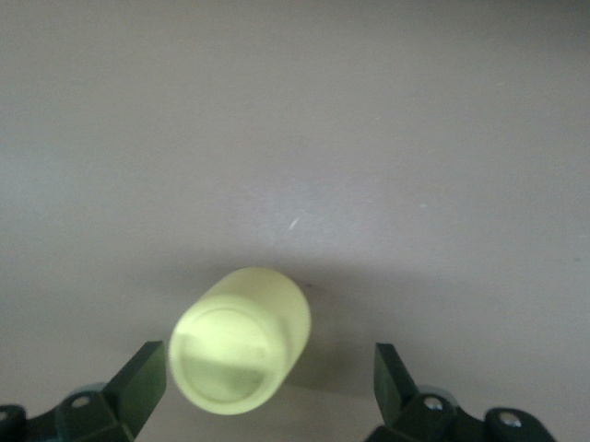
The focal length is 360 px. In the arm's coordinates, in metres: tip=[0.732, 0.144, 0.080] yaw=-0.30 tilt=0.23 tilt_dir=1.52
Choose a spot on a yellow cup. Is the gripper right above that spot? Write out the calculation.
Yellow cup: pixel (236, 344)
Where the gripper would land: (273, 352)
Offset right in the picture ≈ -0.018 m
Offset up in the picture ≈ 0.003 m
Picture right, in the arm's axes = (cos(yaw), sin(yaw)) = (cos(-0.30), sin(-0.30)) = (0.955, -0.296)
Picture up, in the arm's axes = (-sin(yaw), cos(yaw)) = (0.296, 0.955)
Move = offset right × picture right + offset up × picture up = -0.018 × (0.955, -0.296) + 0.003 × (0.296, 0.955) = (-0.016, 0.008) m
Target = tip + move = (0.732, 0.144) + (-0.016, 0.008) = (0.716, 0.152) m
Length of the move = √((-0.016)² + 0.008²) = 0.018 m
Lined up (within 0.02 m)? 0.018 < 0.02, so yes
